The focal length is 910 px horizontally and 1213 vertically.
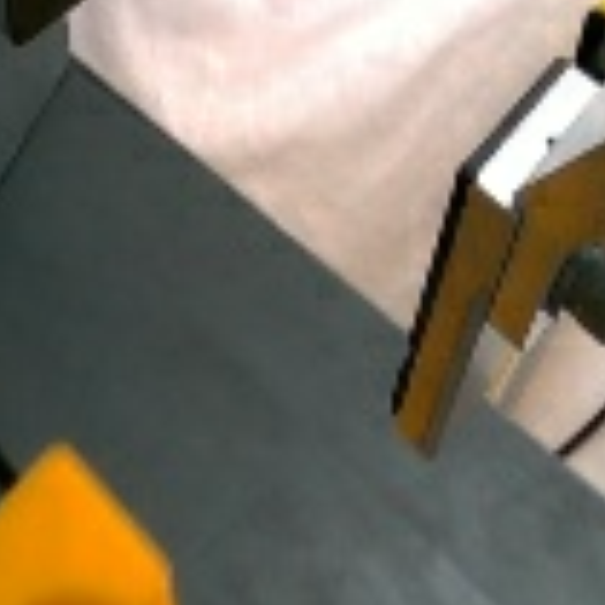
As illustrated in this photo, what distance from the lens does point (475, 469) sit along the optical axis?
44.0 centimetres

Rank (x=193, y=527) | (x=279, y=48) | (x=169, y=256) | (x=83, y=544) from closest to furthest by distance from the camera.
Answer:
(x=83, y=544), (x=193, y=527), (x=169, y=256), (x=279, y=48)

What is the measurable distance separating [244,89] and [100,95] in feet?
0.347

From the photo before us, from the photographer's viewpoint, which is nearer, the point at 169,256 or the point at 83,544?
the point at 83,544

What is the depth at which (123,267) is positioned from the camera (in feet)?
1.620

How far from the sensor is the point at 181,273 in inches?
19.51

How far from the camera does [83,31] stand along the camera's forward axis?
0.692 m

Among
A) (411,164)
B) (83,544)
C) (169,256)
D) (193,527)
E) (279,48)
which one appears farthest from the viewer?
(279,48)

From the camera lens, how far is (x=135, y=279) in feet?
1.601

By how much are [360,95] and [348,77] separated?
14 millimetres

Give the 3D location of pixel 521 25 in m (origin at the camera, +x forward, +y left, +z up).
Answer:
(0.573, -0.129, 0.124)

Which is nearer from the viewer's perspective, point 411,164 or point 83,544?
point 83,544

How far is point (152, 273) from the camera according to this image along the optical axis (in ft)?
1.617

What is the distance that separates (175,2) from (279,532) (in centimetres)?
38.0

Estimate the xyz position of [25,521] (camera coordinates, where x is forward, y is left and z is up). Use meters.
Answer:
(0.141, 0.045, -0.027)

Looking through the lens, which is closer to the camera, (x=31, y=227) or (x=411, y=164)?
(x=31, y=227)

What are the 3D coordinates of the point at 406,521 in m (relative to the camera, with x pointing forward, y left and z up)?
(0.417, -0.046, -0.074)

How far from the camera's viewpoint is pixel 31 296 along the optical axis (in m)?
0.473

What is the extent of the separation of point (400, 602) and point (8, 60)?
34.3 cm

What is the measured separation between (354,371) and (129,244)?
0.454ft

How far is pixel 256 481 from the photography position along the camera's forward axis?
0.418 metres

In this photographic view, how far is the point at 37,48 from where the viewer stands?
577 millimetres

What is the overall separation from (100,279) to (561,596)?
10.11 inches
